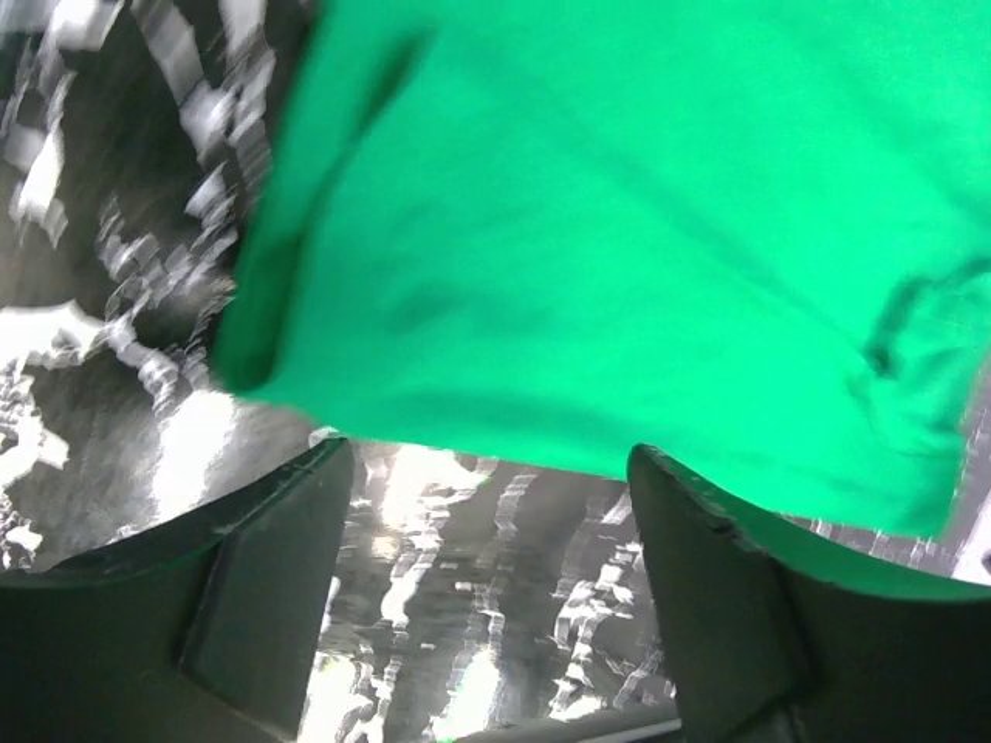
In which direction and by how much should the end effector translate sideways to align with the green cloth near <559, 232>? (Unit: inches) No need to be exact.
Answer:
right by 1 in
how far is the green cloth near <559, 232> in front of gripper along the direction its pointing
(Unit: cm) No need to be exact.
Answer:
11 cm
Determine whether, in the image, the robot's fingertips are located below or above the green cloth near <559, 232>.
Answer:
below
